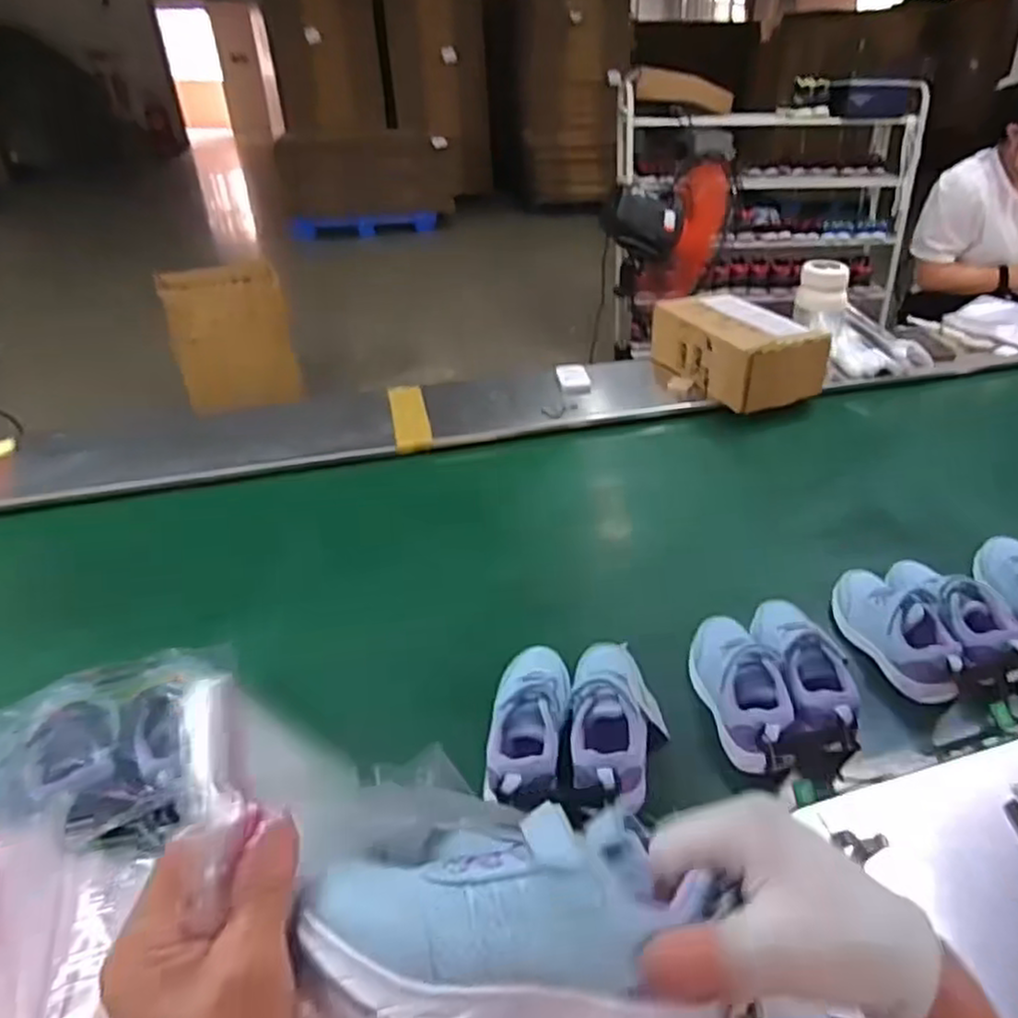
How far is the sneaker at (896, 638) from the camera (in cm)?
78.9
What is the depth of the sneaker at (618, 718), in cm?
67.6
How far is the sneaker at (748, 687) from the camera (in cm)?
71.5
